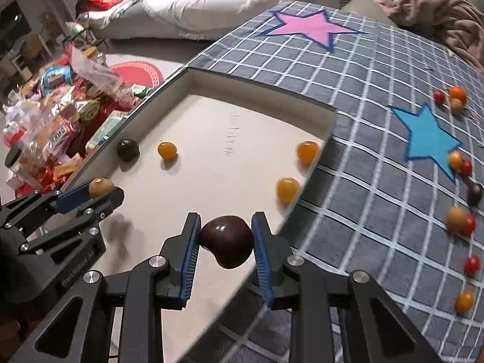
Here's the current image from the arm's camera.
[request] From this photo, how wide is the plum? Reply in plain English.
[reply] 1.1in
